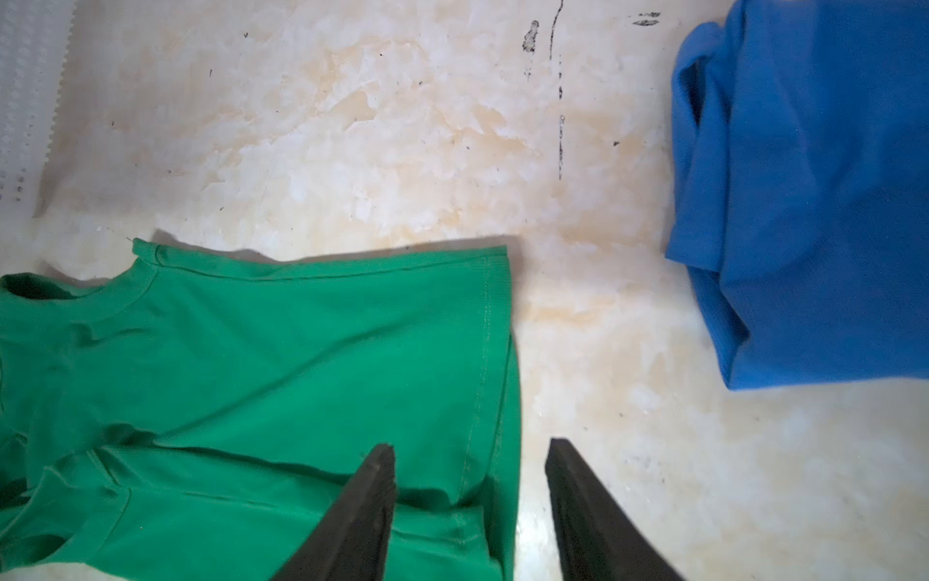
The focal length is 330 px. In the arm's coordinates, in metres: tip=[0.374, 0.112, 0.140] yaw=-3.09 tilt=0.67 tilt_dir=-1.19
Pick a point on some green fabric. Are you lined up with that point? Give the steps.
Green fabric: pixel (204, 386)
Going straight down, the gripper lands at: (512, 396)
Offset right in the image: about -0.263 m
Offset up in the image: about -0.001 m
Image right, in the arm's axes = (cos(yaw), sin(yaw)) = (cos(-3.09), sin(-3.09)) = (-0.999, -0.052)
Image up, in the arm's axes = (-sin(yaw), cos(yaw)) = (0.052, -0.999)
Move = offset right * image right + offset up * image up = -0.263 * (-0.999, -0.052) + (-0.001) * (0.052, -0.999) = (0.263, 0.015) m
Target = tip + move = (0.374, 0.112) + (0.263, 0.015) = (0.637, 0.127) m
Length of the move = sqrt(0.263^2 + 0.015^2) = 0.263 m
Lined up (within 0.02 m)? 0.263 >= 0.02, so no
